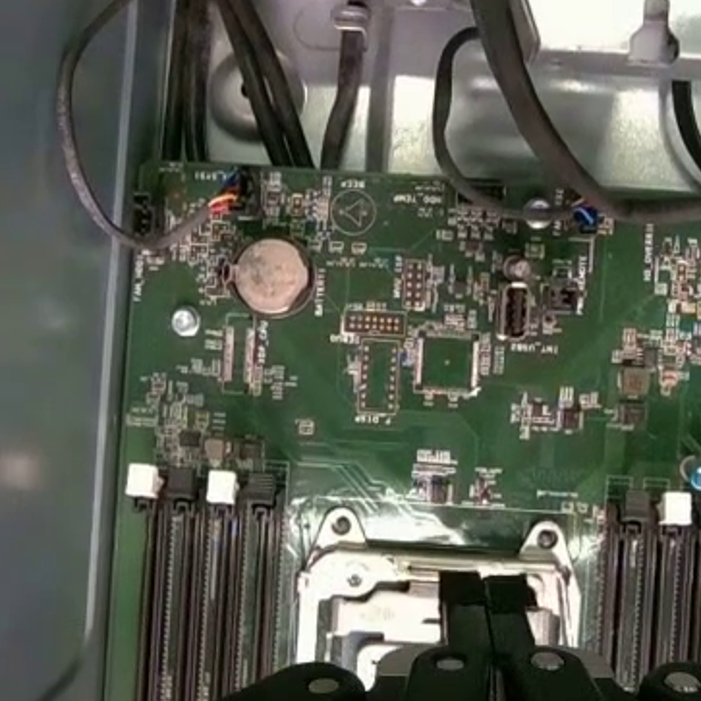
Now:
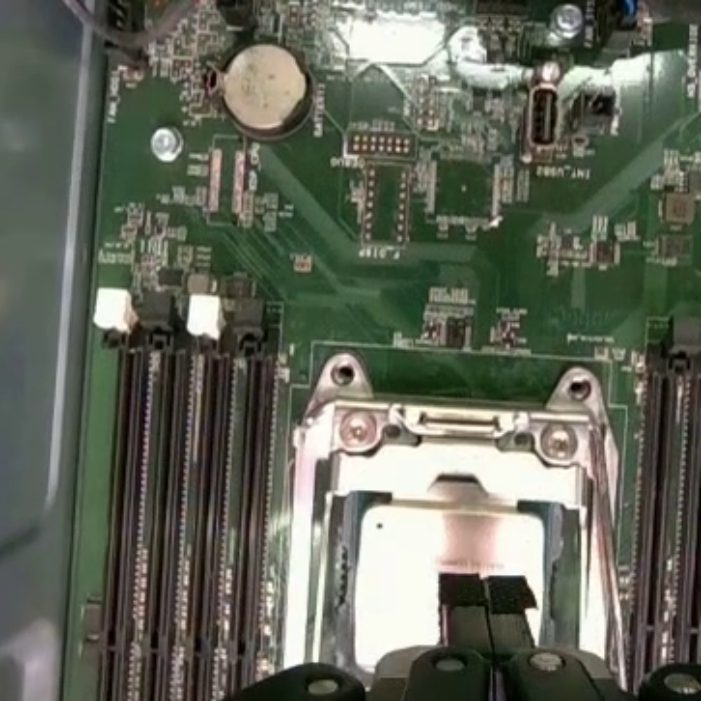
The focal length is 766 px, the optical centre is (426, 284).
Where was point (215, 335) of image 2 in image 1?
[230, 501]
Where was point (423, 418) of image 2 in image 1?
[411, 565]
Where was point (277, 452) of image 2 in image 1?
[284, 599]
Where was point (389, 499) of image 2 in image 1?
[381, 639]
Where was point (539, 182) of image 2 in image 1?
[513, 357]
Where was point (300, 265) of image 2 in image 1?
[303, 429]
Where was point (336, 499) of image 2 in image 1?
[336, 639]
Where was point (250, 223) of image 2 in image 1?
[259, 391]
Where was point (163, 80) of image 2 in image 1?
[182, 264]
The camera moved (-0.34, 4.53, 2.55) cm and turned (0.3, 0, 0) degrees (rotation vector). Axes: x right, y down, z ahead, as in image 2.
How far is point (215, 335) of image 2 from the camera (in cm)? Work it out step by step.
Same point in image 1: (230, 501)
Lens distortion: small
Corrected for the turn = (230, 501) rotated by (-0.3, 0, 0) degrees = (230, 505)
Shift in y = 505 − 335 = 170 px
Pixels from centre = 505 − 284 = 221 px
Depth = (focal length × move down − pixels from centre × move ahead) / shift = (766 × 4.53 − 221 × 2.55) / 170 = (3469.98 − 563.55) / 170 = 2906.43 / 170 = 17.1 cm
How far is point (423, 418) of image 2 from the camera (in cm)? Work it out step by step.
Same point in image 1: (411, 565)
Lens distortion: small
Corrected for the turn = (411, 565) rotated by (-0.3, 0, 0) degrees = (411, 570)
Shift in y = 570 − 418 = 152 px
Pixels from centre = 570 − 284 = 286 px
Depth = (focal length × move down − pixels from centre × move ahead) / shift = (766 × 4.53 − 286 × 2.55) / 152 = (3469.98 − 729.3) / 152 = 2740.68 / 152 = 18.0 cm
